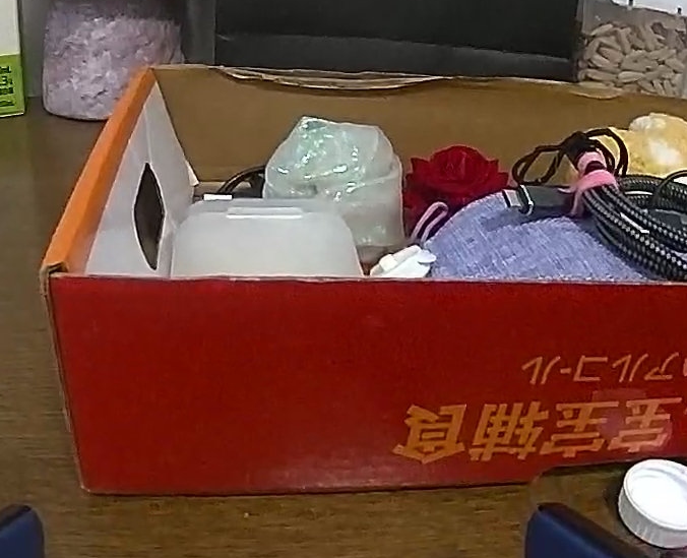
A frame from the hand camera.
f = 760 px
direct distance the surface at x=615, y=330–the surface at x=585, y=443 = 4.0 centimetres
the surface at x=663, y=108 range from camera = 40.5 centimetres
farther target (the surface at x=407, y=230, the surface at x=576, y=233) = The surface at x=407, y=230
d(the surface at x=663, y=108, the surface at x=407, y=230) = 18.3 centimetres
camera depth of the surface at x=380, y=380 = 18.8 centimetres
